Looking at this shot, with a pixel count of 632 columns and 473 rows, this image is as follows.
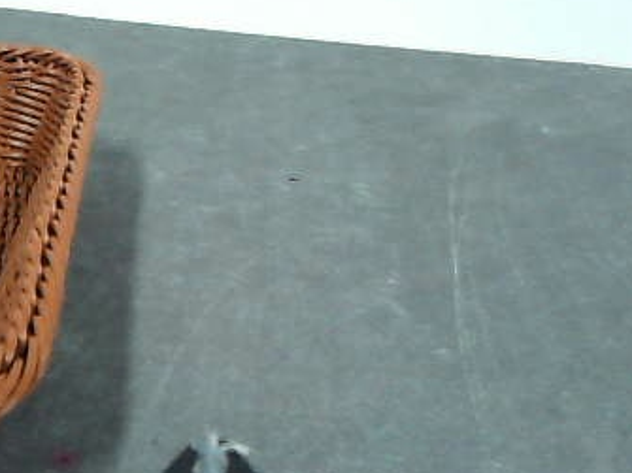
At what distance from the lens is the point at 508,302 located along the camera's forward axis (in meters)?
0.413

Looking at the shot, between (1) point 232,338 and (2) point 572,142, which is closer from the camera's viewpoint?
(1) point 232,338

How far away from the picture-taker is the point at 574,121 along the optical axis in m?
0.643

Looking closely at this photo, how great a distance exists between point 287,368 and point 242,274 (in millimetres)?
70

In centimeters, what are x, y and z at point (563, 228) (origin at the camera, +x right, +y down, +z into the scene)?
(13.4, -0.3, 48.8)

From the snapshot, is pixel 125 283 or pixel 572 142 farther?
pixel 572 142

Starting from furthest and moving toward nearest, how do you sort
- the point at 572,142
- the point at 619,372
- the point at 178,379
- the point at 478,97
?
the point at 478,97 → the point at 572,142 → the point at 619,372 → the point at 178,379

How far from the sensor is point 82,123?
37.1 cm

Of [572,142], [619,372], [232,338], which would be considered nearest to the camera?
[232,338]

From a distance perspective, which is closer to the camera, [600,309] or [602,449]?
[602,449]

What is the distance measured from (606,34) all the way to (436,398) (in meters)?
0.504

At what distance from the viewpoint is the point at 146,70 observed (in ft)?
2.002

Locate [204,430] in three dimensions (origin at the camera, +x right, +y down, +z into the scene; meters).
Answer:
(-0.040, 0.070, 0.302)

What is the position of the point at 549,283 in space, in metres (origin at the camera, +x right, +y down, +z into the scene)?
(0.114, 0.024, 0.433)

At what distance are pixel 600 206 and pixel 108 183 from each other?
28.4cm

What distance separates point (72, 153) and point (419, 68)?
40.9 centimetres

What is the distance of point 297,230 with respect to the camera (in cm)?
44.0

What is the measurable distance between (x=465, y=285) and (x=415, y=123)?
0.667 ft

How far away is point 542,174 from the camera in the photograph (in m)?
0.550

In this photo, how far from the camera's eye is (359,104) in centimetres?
61.3

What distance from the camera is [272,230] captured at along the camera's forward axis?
43.6cm

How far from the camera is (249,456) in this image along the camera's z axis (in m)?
0.294

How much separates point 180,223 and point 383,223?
4.34 inches
